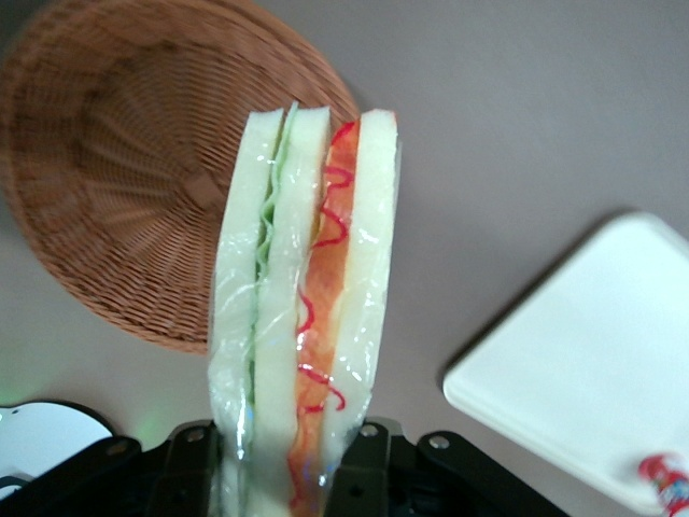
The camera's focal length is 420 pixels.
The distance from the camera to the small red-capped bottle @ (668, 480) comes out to 485 mm.
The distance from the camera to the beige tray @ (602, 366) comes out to 437 mm.
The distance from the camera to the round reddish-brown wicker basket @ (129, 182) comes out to 353 mm.
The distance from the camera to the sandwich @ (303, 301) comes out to 113 mm.
